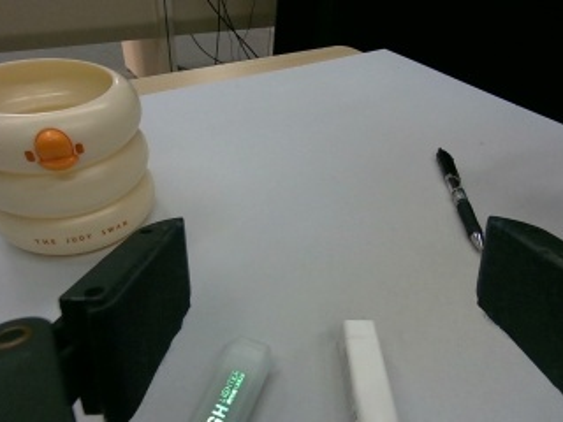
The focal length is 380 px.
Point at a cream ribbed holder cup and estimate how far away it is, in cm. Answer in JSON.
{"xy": [39, 116], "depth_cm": 19.4}
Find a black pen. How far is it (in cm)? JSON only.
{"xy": [446, 160], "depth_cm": 38.7}
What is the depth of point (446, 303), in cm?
25.8
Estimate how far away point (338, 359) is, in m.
0.22
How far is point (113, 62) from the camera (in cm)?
215.2
